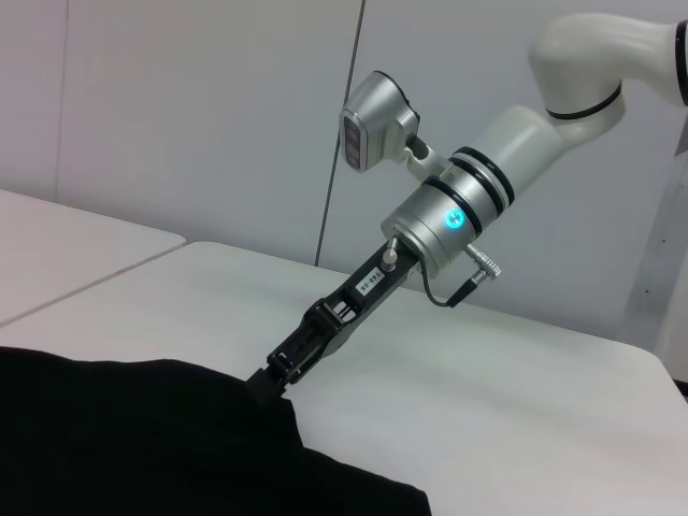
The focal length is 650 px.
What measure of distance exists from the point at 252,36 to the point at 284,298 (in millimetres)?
345

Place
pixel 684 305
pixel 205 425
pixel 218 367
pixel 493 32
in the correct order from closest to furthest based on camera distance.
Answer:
pixel 205 425 < pixel 218 367 < pixel 493 32 < pixel 684 305

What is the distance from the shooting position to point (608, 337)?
2.727ft

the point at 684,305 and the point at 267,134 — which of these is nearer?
the point at 267,134

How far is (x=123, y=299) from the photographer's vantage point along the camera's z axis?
2.076 ft

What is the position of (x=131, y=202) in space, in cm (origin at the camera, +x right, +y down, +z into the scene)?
(-28.5, -8.2, 91.3)

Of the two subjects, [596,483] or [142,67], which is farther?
[142,67]

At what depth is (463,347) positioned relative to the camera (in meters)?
0.675

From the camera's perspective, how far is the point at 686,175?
6.234 ft

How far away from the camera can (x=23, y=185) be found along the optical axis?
935mm

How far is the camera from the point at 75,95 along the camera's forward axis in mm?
888

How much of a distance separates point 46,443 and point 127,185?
0.573 metres

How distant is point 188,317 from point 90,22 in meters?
0.470

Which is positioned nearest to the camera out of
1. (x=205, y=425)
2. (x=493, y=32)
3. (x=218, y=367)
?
(x=205, y=425)

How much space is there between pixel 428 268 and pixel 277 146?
0.453 meters

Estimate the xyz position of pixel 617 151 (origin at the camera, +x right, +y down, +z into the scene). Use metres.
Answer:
(0.332, -0.131, 0.782)

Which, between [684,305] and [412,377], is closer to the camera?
[412,377]

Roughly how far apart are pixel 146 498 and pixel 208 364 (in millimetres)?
182

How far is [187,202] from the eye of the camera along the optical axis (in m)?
0.899

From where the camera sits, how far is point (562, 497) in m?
0.443

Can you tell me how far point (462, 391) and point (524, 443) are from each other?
3.17 inches

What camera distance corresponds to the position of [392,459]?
44.8 cm

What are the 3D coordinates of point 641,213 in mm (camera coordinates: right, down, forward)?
(365, -58, 793)
